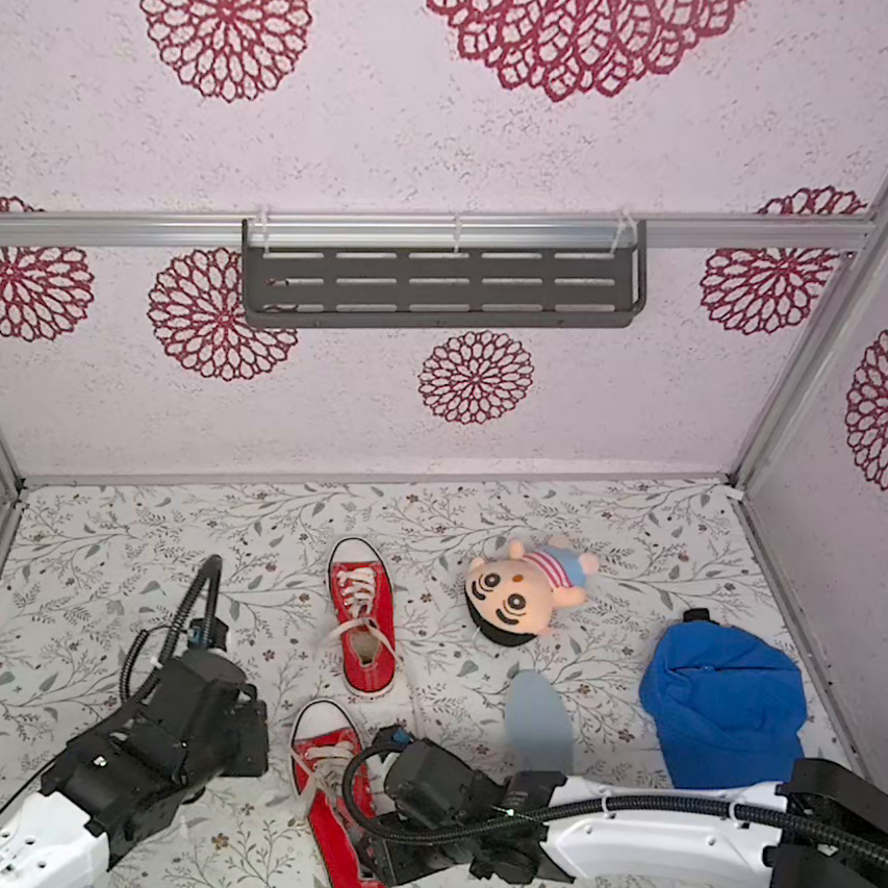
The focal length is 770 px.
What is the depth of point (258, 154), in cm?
89.0
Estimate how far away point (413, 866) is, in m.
0.75
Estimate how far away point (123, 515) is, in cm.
119.9
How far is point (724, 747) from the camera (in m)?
0.93
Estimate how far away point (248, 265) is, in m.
0.93
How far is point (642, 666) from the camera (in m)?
1.01
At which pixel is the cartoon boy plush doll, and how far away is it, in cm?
(512, 597), 99.2 cm
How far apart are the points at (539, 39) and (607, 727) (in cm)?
77.9
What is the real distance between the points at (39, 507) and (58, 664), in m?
0.30
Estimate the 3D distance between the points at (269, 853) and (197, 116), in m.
0.83
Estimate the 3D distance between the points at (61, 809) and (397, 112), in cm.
78.6
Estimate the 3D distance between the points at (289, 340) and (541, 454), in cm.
45.8
